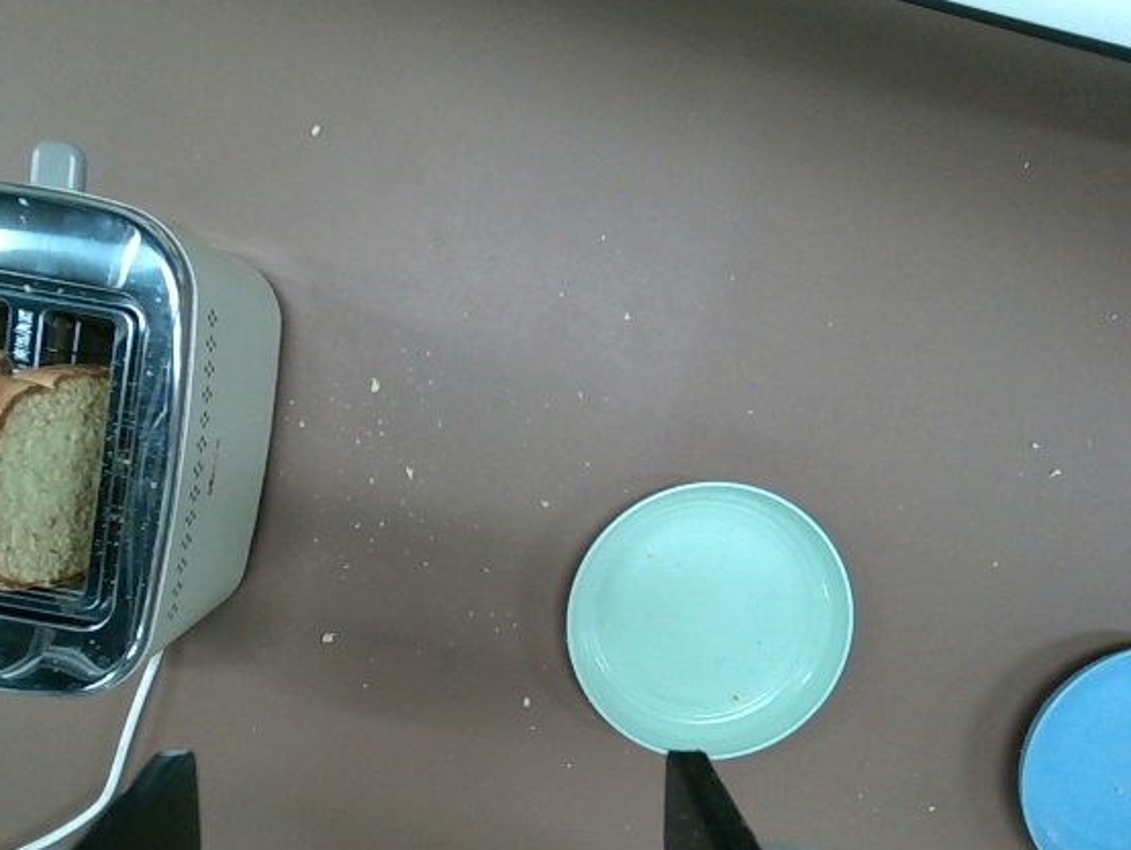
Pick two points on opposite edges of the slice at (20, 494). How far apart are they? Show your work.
Real size ~ 10.1 cm
Endpoints: (12, 588), (32, 370)
Apparent size = sqrt((32 - 12)**2 + (588 - 370)**2) = 219 px
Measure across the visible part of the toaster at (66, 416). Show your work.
Real size ~ 24.4 cm
Endpoints: (33, 691), (94, 196)
Apparent size = sqrt((94 - 33)**2 + (691 - 196)**2) = 499 px
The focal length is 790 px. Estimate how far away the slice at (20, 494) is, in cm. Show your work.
Distance = focal length * real size / apparent size = 790 * 10.1 / 219 = 36.4 cm
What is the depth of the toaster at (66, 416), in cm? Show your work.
Distance = focal length * real size / apparent size = 790 * 24.4 / 499 = 38.6 cm
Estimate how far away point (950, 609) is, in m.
0.567
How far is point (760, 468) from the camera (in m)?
0.558
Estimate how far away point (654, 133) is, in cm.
53.5
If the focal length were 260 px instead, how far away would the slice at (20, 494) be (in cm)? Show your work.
Distance = focal length * real size / apparent size = 260 * 10.1 / 219 = 12.0 cm
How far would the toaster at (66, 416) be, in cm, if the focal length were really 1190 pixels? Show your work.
Distance = focal length * real size / apparent size = 1190 * 24.4 / 499 = 58.2 cm
